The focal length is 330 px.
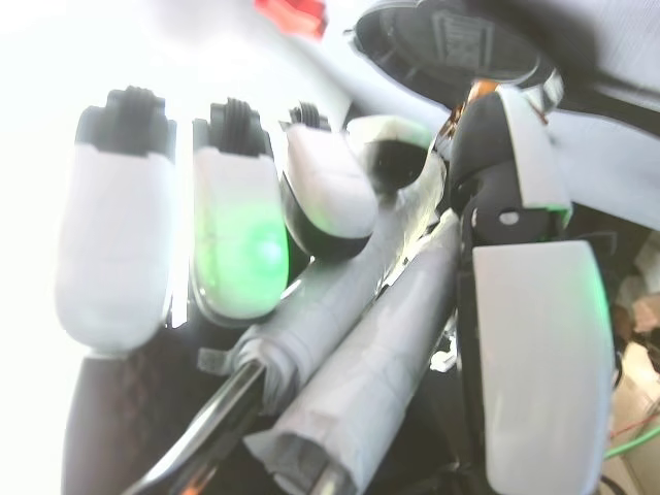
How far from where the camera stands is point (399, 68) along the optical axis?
28.0 centimetres

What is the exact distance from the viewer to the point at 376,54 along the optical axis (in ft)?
0.894
